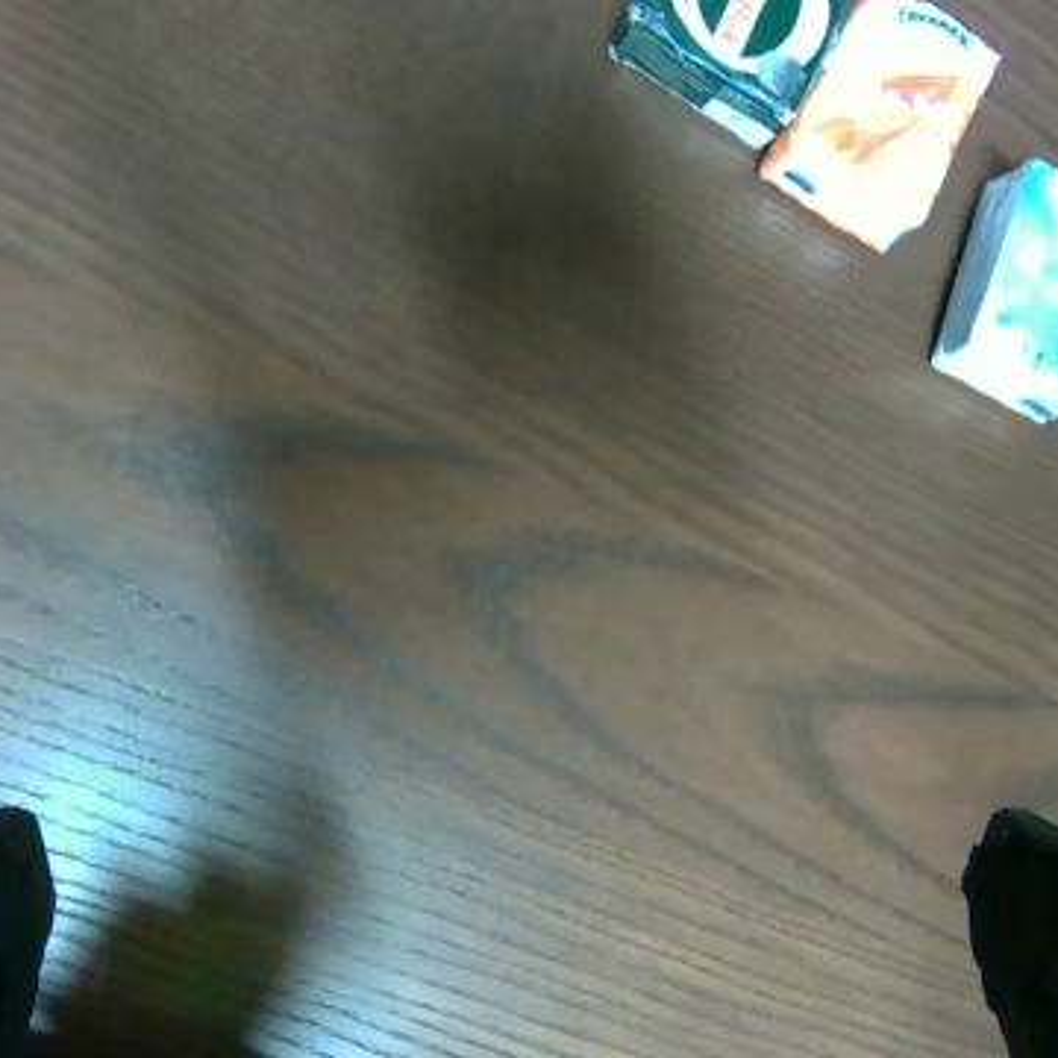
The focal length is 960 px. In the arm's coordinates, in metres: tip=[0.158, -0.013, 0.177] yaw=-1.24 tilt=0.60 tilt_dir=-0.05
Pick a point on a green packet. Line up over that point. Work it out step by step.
Green packet: at (733, 54)
Where the gripper would land: (335, 706)
Error right in the picture ≈ 0.111 m
Error up in the picture ≈ 0.198 m
Picture right, in the arm's axes = (cos(yaw), sin(yaw)) = (cos(-1.24), sin(-1.24)) = (0.325, -0.946)
Picture up, in the arm's axes = (-sin(yaw), cos(yaw)) = (0.946, 0.325)
Move = error right × picture right + error up × picture up = 0.111 × (0.325, -0.946) + 0.198 × (0.946, 0.325) = (0.223, -0.041) m
Goal = tip + move = (0.158, -0.013) + (0.223, -0.041) = (0.381, -0.054) m
Distance to move = √(0.223² + (-0.041)²) = 0.227 m
Lined up already (within 0.02 m)? 0.227 ≥ 0.02, so no
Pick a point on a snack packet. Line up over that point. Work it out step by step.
Snack packet: at (862, 151)
Where the gripper would land: (335, 706)
Error right in the picture ≈ 0.157 m
Error up in the picture ≈ 0.174 m
Picture right, in the arm's axes = (cos(yaw), sin(yaw)) = (cos(-1.24), sin(-1.24)) = (0.325, -0.946)
Picture up, in the arm's axes = (-sin(yaw), cos(yaw)) = (0.946, 0.325)
Move = error right × picture right + error up × picture up = 0.157 × (0.325, -0.946) + 0.174 × (0.946, 0.325) = (0.216, -0.092) m
Goal = tip + move = (0.158, -0.013) + (0.216, -0.092) = (0.374, -0.105) m
Distance to move = √(0.216² + (-0.092)²) = 0.235 m
Lined up already (within 0.02 m)? 0.235 ≥ 0.02, so no
